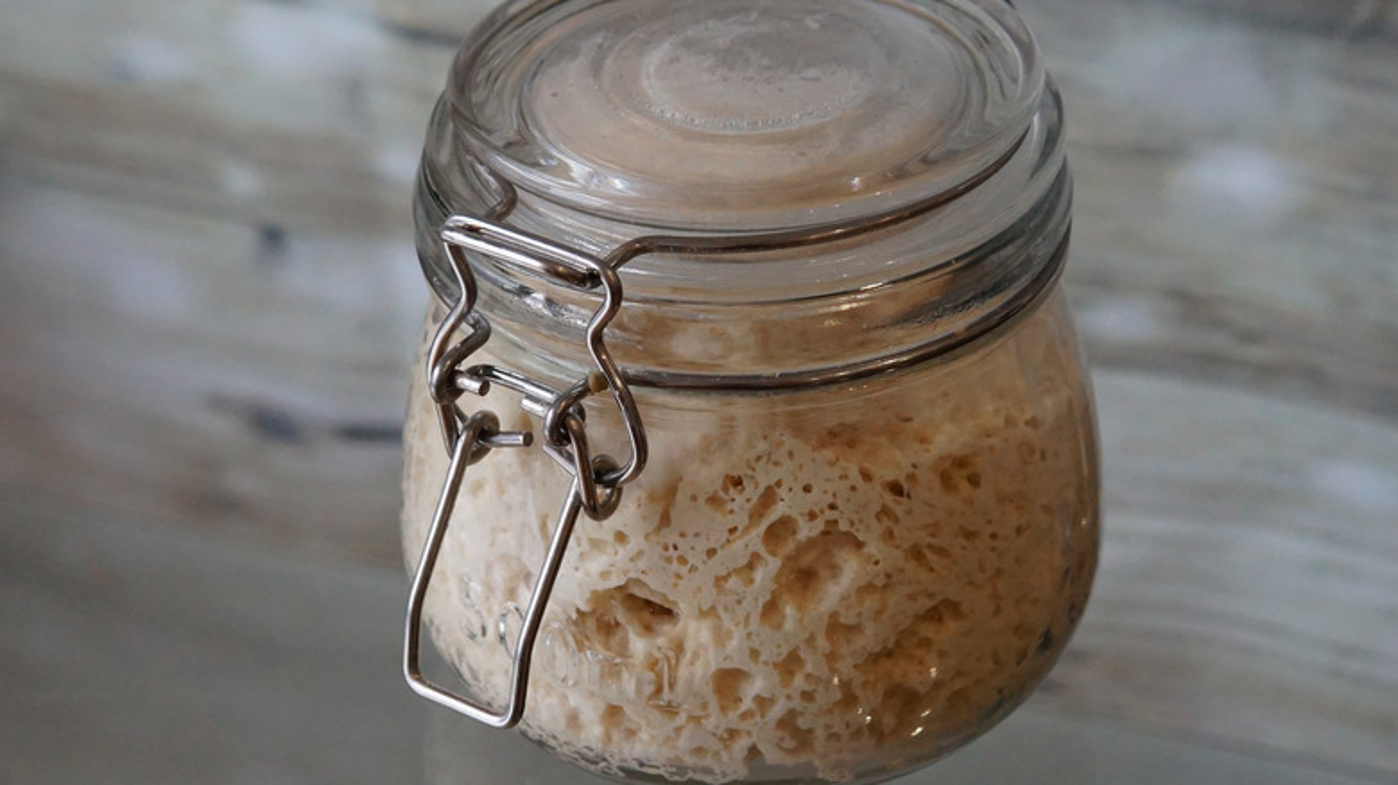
Q: Can I get the width of the metal wire loop at (x=490, y=436)? Use mm. A rough figure will do. Answer in JSON.
A: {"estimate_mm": 30}
Q: Could you tell me how long the jar neck is in the real world? Use mm. A rough figure will do. Answer in JSON.
A: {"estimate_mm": 91}
Q: How far is the jar neck from me, looking through this camera? Use mm. A rough figure will do. Answer in JSON.
A: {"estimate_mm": 329}
